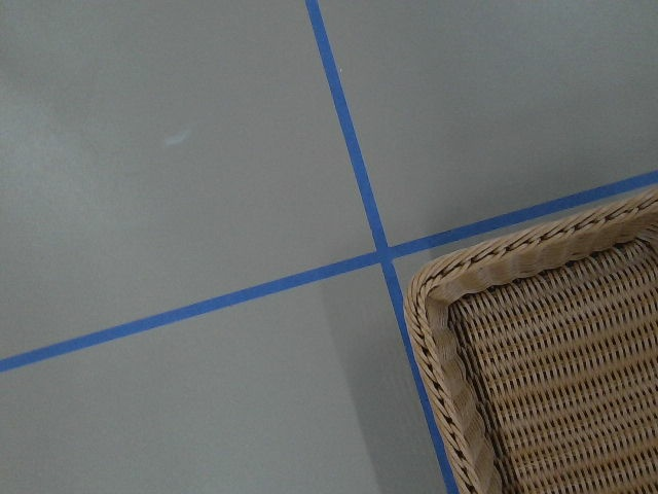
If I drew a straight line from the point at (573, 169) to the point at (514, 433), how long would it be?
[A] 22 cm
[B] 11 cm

A

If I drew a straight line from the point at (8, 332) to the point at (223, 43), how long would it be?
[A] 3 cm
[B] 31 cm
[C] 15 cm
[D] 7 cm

B

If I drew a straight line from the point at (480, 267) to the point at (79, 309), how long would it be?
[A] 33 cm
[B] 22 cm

A

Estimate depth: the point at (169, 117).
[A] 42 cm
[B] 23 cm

A

